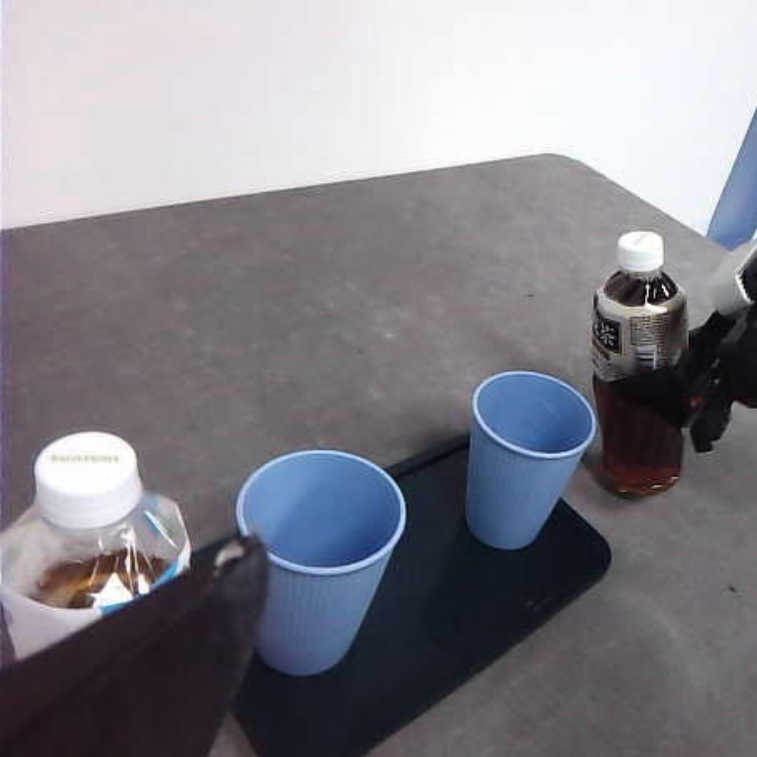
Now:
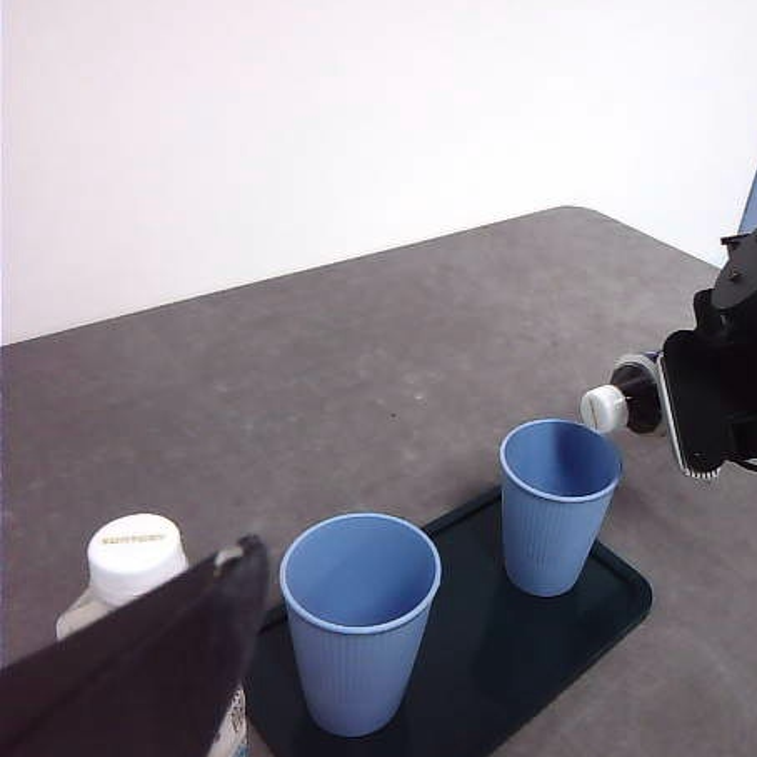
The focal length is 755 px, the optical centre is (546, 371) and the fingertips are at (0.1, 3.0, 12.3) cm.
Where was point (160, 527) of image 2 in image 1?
[115, 448]
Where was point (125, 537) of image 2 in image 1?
[77, 456]
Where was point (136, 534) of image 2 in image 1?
[88, 454]
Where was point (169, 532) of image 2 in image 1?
[124, 454]
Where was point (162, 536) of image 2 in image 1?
[117, 458]
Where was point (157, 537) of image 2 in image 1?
[112, 459]
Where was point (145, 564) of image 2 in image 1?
[99, 487]
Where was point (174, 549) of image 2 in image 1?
[130, 473]
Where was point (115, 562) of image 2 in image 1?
[66, 483]
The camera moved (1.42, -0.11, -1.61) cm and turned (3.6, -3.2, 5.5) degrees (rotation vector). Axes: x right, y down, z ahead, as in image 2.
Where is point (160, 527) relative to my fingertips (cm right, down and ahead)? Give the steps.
In image 1: (115, 448)
Lens distortion: small, but the shift is too small to rely on once the turn is undone
Depth by eye ≈ 28.4 cm
Right of the camera = (x - centre x) · depth / focal length = (160 - 546) · 28.4 / 755 = -14.5 cm
Down from the camera = (y - centre y) · depth / focal length = (527 - 371) · 28.4 / 755 = 5.9 cm
From the fingertips = (right, down, depth) - fingertips = (-14.5, 5.9, 28.4) - (0.1, 3.0, 12.3) = (-14.6, 2.9, 16.1) cm
Would closing now pinch that exact spot? no
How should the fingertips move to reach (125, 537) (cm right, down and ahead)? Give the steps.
In image 1: (77, 456)
Lens distortion: small, but the shift is too small to rely on once the turn is undone
Depth by eye ≈ 27.6 cm
Right of the camera ≈ -15.2 cm
Down from the camera ≈ 6.0 cm
From the fingertips = (right, down, depth) - fingertips = (-15.2, 6.0, 27.6) - (0.1, 3.0, 12.3) = (-15.3, 3.0, 15.3) cm
Would closing now pinch that exact spot? no
